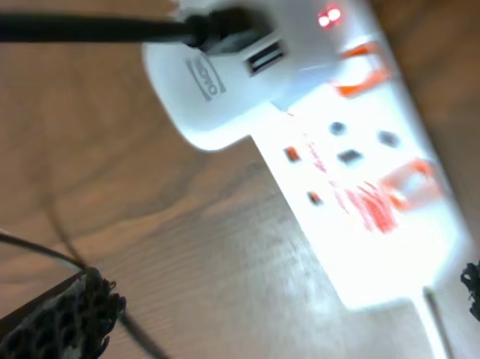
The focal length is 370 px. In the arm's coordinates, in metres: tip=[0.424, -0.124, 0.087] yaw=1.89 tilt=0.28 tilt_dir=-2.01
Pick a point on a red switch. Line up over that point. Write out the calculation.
Red switch: at (364, 66)
Going straight down, the gripper lands at: (312, 194)
Gap right in the image ≈ 0.019 m
Gap up in the image ≈ 0.056 m
Image right, in the arm's axes = (cos(yaw), sin(yaw)) = (cos(1.89), sin(1.89)) = (-0.314, 0.949)
Image up, in the arm's axes = (-sin(yaw), cos(yaw)) = (-0.949, -0.314)
Move = gap right × image right + gap up × image up = 0.019 × (-0.314, 0.949) + 0.056 × (-0.949, -0.314) = (-0.059, 0.000) m
Target = tip + move = (0.424, -0.124) + (-0.059, 0.000) = (0.365, -0.124) m
Length of the move = √((-0.059)² + 0.000²) = 0.059 m
Lined up before the move (within 0.02 m)? 0.059 ≥ 0.02, so no
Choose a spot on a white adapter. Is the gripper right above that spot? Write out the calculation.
White adapter: at (202, 81)
Going straight down, the gripper lands at: (312, 194)
Gap right in the image ≈ -0.035 m
Gap up in the image ≈ 0.051 m
Image right, in the arm's axes = (cos(yaw), sin(yaw)) = (cos(1.89), sin(1.89)) = (-0.314, 0.949)
Image up, in the arm's axes = (-sin(yaw), cos(yaw)) = (-0.949, -0.314)
Move = gap right × image right + gap up × image up = -0.035 × (-0.314, 0.949) + 0.051 × (-0.949, -0.314) = (-0.037, -0.049) m
Target = tip + move = (0.424, -0.124) + (-0.037, -0.049) = (0.387, -0.173) m
Length of the move = √((-0.037)² + (-0.049)²) = 0.061 m
Lined up (within 0.02 m)? 0.061 ≥ 0.02, so no
